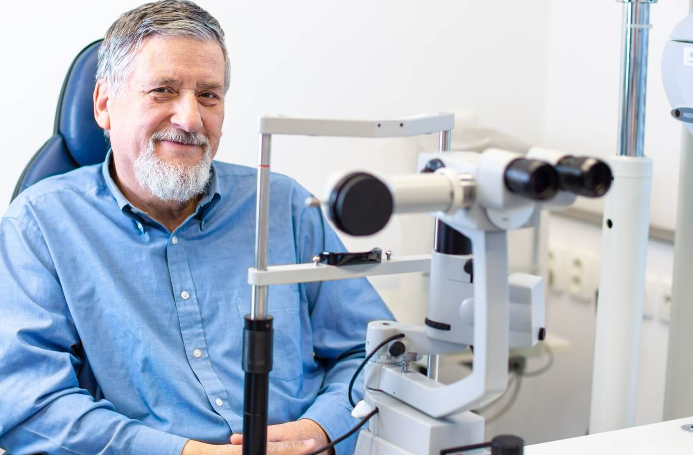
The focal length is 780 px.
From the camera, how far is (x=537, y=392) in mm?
2471

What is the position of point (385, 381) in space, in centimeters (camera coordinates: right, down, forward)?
(5, 19, 97)

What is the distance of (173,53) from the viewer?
54.4 inches

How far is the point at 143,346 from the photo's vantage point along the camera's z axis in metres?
1.30

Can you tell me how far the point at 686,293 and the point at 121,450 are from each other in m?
1.05

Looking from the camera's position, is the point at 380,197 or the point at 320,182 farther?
the point at 320,182

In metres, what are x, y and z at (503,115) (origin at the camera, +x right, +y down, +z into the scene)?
(0.48, -0.34, 2.37)

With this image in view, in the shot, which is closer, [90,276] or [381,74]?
[90,276]

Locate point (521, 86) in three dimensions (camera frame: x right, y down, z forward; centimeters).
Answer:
(54, -43, 239)

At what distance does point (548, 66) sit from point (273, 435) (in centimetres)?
160

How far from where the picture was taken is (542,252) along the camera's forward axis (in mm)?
2242

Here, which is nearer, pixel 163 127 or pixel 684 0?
pixel 163 127

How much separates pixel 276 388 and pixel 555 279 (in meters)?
1.30

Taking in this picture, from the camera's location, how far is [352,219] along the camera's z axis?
73 cm

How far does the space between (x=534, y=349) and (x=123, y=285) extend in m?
1.24

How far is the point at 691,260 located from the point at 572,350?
3.20 ft

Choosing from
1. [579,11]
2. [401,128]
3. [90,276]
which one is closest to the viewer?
[401,128]

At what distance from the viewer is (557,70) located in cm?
239

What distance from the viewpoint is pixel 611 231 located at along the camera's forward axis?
4.42 feet

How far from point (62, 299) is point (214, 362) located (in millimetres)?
275

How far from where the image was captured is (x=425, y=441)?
2.91ft

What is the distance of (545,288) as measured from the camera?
238 centimetres

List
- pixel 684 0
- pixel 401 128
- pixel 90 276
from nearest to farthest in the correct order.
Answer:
pixel 401 128, pixel 90 276, pixel 684 0
